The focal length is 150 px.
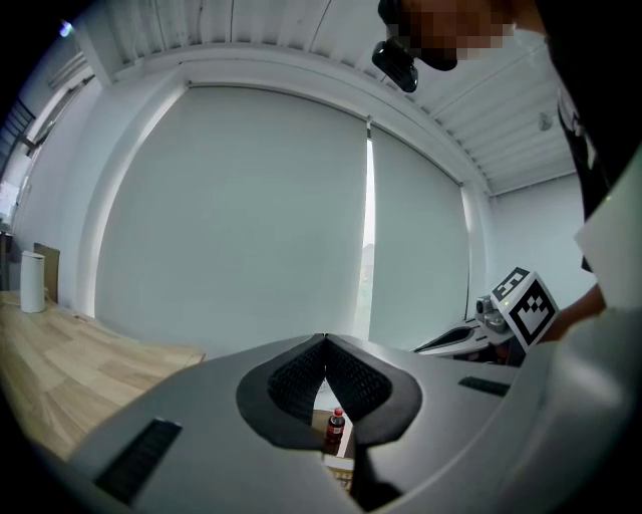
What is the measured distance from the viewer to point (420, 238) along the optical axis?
118.0 centimetres

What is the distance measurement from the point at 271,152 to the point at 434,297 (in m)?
1.784

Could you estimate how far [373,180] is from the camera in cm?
106.9

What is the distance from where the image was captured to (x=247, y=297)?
748 mm

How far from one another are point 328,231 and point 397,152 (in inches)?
44.63

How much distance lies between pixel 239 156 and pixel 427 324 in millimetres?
1971

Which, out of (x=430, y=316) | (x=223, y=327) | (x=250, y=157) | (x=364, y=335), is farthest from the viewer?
(x=430, y=316)

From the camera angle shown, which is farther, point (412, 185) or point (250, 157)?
point (412, 185)

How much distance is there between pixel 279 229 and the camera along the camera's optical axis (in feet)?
2.726

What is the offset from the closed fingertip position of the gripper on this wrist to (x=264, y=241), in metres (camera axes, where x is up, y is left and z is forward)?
(0.153, 0.335, 0.688)

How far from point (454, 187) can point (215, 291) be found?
9.240 ft

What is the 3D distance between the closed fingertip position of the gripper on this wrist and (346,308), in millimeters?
905

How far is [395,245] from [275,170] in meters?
0.979

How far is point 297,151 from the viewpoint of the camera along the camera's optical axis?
89.1cm

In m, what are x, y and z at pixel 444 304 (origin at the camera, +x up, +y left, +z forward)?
(-0.467, -1.249, 1.279)

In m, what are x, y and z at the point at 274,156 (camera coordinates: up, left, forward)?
(0.665, 0.317, 0.835)

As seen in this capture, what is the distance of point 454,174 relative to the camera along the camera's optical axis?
153.1 cm

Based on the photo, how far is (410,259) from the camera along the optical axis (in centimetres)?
111.4

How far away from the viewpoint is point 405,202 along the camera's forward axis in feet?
3.771

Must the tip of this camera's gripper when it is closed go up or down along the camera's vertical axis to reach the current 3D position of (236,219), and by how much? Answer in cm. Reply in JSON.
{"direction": "up", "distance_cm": 27.4}

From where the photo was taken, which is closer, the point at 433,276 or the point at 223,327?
the point at 223,327

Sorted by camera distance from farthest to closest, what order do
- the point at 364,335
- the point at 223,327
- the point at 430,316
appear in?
the point at 430,316
the point at 364,335
the point at 223,327

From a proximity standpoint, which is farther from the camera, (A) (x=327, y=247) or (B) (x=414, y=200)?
(B) (x=414, y=200)

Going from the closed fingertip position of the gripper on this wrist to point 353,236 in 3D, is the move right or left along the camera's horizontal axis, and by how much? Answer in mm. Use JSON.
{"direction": "right", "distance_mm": 194}

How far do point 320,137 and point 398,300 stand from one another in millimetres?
1372

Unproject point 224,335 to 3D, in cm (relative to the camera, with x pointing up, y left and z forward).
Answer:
(-41.6, 54.1, 68.4)

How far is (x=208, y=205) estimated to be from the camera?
690mm
